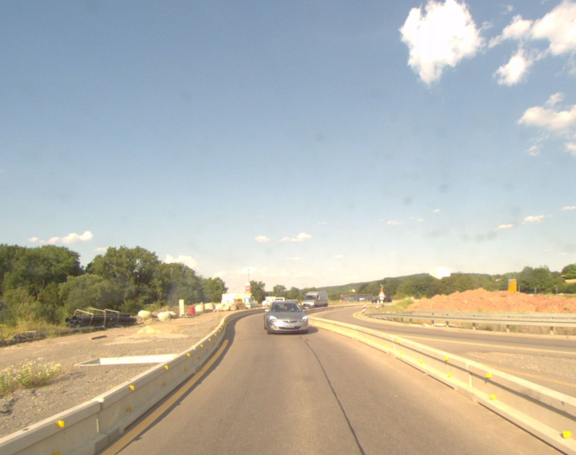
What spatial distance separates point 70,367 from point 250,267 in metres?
71.3

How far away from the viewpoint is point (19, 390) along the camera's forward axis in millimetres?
6832

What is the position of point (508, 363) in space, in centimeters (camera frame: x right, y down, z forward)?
(519, 310, 768)

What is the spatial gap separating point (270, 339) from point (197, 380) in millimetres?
6976

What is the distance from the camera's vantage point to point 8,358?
13.9 metres

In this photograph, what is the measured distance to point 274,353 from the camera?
10.7 meters

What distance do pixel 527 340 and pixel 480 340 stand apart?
183 cm

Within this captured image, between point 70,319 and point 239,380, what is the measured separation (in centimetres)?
2312

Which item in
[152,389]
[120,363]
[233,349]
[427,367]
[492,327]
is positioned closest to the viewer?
[152,389]

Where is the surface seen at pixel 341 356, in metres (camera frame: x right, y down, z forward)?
(1.47, 3.53, 9.56)

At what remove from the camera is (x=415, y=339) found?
1340 centimetres

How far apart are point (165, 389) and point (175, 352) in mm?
5860

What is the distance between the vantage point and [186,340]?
15.4 meters

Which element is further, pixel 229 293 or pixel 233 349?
pixel 229 293

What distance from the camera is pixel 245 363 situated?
9224 mm

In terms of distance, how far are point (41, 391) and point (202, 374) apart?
3.05 meters

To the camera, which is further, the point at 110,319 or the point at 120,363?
the point at 110,319

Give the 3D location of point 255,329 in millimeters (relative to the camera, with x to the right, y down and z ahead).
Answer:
(-1707, 5420, 19289)

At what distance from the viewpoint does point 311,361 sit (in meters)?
9.07

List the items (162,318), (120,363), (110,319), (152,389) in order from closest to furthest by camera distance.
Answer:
1. (152,389)
2. (120,363)
3. (110,319)
4. (162,318)

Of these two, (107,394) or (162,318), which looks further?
(162,318)

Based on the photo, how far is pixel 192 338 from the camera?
52.3ft

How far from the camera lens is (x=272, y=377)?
24.2 feet
